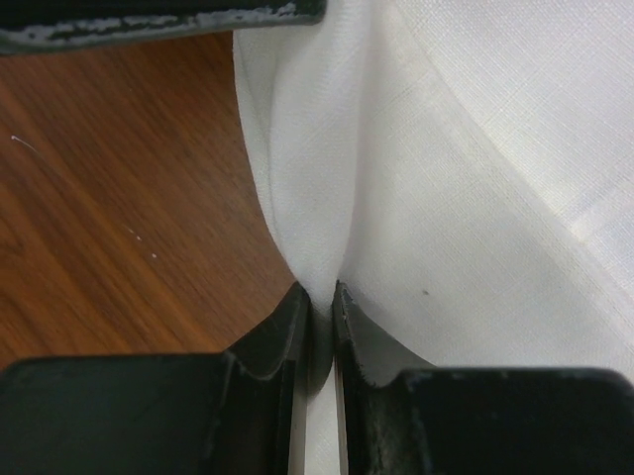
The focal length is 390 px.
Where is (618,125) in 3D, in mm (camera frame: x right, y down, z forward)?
(89, -36, 117)

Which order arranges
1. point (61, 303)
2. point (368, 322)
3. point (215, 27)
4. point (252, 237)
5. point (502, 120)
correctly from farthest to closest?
point (61, 303) > point (252, 237) > point (502, 120) > point (368, 322) > point (215, 27)

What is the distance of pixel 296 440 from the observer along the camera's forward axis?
0.296 ft

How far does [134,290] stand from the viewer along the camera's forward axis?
17.3 cm

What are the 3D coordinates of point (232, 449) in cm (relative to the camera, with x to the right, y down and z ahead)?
(-1.1, 2.3, 4.4)

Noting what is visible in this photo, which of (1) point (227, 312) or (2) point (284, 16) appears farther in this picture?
(1) point (227, 312)

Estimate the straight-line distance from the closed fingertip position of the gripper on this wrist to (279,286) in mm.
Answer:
19

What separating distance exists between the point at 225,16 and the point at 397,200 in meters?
0.079

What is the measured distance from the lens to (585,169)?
0.397 ft

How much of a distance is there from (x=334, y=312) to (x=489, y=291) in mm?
56

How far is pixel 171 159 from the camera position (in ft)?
0.504

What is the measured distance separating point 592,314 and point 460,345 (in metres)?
0.045

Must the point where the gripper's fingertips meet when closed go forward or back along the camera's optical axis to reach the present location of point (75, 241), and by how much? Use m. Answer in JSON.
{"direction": "forward", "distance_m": 0.023}

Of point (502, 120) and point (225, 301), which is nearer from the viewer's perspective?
point (502, 120)

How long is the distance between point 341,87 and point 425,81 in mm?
27

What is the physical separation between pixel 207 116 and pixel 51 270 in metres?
0.108

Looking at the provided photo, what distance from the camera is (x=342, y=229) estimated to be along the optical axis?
13.8 cm

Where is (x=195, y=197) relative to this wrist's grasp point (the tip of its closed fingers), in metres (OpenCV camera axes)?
(-0.050, -0.036, 0.006)

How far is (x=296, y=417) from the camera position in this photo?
8.8 centimetres

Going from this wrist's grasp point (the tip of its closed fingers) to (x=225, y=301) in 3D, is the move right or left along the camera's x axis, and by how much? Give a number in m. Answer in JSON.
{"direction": "left", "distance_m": 0.041}

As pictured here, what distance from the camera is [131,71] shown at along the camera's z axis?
0.485ft

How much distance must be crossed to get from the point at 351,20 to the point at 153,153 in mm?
91

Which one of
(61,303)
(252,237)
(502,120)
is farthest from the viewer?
(61,303)

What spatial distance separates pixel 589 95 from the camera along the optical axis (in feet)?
0.383

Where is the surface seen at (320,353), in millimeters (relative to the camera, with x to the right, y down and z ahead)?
(-2, 38, 135)

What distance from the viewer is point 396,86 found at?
0.407ft

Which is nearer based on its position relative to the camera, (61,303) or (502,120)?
(502,120)
